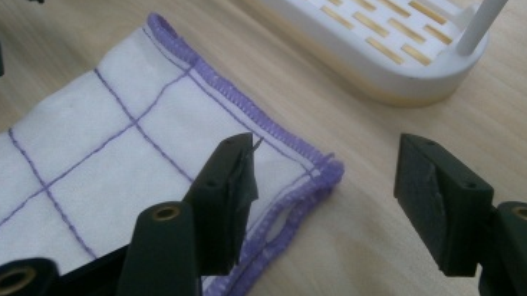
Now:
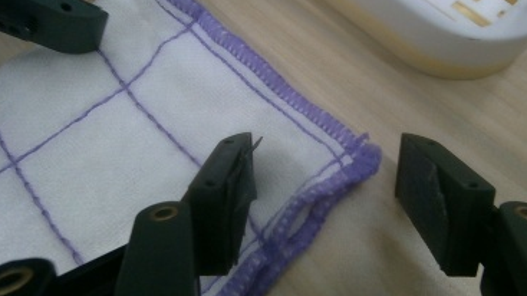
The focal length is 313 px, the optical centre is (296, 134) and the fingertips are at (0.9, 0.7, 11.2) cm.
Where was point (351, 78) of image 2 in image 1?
[321, 109]
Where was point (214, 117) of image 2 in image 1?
[209, 145]
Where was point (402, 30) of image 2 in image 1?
[360, 70]
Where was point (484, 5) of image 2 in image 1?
[427, 46]
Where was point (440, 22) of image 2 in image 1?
[386, 65]
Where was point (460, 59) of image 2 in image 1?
[406, 92]
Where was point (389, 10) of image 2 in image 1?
[349, 55]
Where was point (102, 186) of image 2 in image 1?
[118, 204]
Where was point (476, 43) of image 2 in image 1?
[415, 81]
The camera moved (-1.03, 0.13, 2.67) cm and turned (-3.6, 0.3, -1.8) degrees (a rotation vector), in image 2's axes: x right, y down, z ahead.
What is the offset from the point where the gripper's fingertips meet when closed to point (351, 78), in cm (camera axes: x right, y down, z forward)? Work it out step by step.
In image 1: (321, 109)
Lens distortion: small
With the camera's turn undone = (321, 109) rotated by (3.6, -0.3, 1.8) degrees = (321, 90)
Shift in x = 321 - 351 = -30 px
Pixels from centre = 321 - 296 = 25 px
Depth = (focal length · move right - pixels from centre · move ahead) / shift = (313 · (-1.03) - 25 · 2.67) / (-30) = (-322.39 - 66.75) / (-30) = -389.14 / (-30) = 13.0 cm
Right of the camera = (x - centre x) · depth / focal length = (351 - 296) · 13.0 / 313 = 2.3 cm
Down from the camera = (y - centre y) · depth / focal length = (78 - 134) · 13.0 / 313 = -2.3 cm
From the fingertips = (right, down, depth) - fingertips = (2.3, -2.3, 13.0) - (0.9, 0.7, 11.2) = (1.4, -3.0, 1.8) cm
Would closing now pinch that exact spot? no
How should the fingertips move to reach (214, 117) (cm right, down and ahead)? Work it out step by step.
In image 1: (209, 145)
Lens distortion: small
With the camera's turn undone = (209, 145) rotated by (3.6, -0.3, 1.8) degrees = (207, 123)
Shift in x = 207 - 214 = -7 px, too small to triangulate
Depth by eye ≈ 12.5 cm
Right of the camera = (x - centre x) · depth / focal length = (214 - 296) · 12.5 / 313 = -3.3 cm
Down from the camera = (y - centre y) · depth / focal length = (117 - 134) · 12.5 / 313 = -0.7 cm
From the fingertips = (right, down, depth) - fingertips = (-3.3, -0.7, 12.5) - (0.9, 0.7, 11.2) = (-4.2, -1.4, 1.3) cm
Would closing now pinch that exact spot? no
